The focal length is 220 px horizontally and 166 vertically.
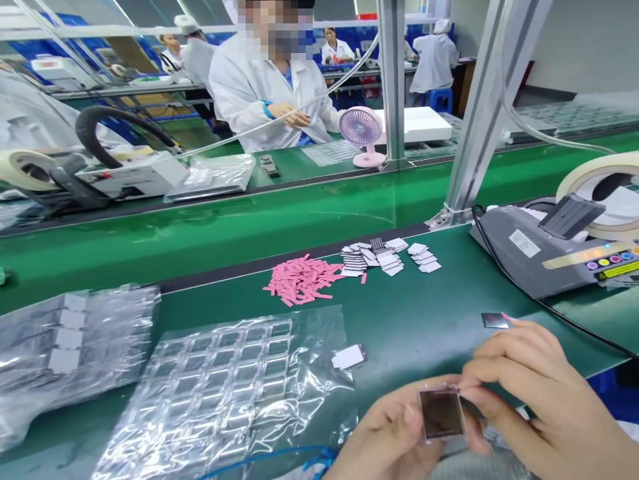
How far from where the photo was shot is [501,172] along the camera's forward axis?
26.82 inches

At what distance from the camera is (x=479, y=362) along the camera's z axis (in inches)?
4.60

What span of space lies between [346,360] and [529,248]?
0.319m

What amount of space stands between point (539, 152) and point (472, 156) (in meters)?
0.761

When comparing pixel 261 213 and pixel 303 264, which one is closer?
pixel 303 264

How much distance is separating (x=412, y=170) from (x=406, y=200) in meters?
0.135

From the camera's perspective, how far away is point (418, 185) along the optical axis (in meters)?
0.663

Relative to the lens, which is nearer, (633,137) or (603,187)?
(603,187)

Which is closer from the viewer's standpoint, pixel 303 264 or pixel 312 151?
pixel 303 264

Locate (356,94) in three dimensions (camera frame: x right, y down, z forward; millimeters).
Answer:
(703, -3736, 4334)

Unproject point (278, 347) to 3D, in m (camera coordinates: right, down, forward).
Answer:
(-0.051, 0.197, 0.343)

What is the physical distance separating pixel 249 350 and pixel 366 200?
0.677 meters

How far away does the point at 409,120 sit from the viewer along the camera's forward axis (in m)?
0.753

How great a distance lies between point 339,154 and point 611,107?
4.036 feet

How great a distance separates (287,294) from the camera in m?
0.405

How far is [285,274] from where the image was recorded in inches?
17.00

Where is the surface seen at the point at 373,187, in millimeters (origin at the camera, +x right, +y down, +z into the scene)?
(197, -261, 816)

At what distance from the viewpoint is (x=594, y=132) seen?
0.579 metres

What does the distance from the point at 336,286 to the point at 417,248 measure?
0.172 metres

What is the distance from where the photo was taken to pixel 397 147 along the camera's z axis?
1.959 feet

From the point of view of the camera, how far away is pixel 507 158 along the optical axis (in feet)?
2.156
